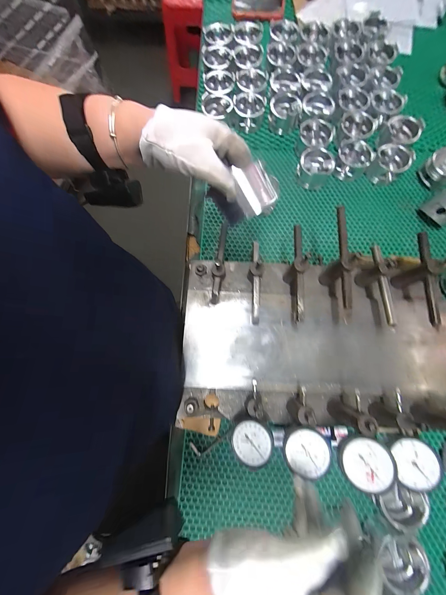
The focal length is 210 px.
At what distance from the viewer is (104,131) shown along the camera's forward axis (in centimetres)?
23.5

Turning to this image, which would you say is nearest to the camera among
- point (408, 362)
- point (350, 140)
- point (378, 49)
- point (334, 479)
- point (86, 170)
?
point (334, 479)

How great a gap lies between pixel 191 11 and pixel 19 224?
1.761 m

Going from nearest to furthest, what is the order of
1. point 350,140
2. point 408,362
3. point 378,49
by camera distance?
point 408,362
point 350,140
point 378,49

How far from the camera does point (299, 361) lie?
1.062ft

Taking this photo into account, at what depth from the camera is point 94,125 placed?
0.760 feet

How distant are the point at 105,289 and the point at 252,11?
1.004m

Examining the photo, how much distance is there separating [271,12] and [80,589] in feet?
3.987

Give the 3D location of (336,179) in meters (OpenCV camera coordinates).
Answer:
(0.293, -0.302, 0.550)

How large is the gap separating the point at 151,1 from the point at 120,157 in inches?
88.04

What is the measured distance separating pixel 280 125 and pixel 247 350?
593mm

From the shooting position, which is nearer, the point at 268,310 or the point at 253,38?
the point at 268,310

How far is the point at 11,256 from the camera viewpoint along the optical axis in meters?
0.182

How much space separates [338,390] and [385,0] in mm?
1240

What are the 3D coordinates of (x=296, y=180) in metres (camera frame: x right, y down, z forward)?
(0.188, -0.299, 0.545)

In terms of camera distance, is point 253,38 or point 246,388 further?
point 253,38

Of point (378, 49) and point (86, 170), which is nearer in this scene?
point (86, 170)

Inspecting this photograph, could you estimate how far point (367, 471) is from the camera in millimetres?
232

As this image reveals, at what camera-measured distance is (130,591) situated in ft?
0.595

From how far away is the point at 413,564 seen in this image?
13.58 inches

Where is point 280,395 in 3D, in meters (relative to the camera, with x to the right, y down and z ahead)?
(0.086, 0.147, 0.320)

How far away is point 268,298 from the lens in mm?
348

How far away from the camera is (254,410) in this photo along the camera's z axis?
28.7 cm
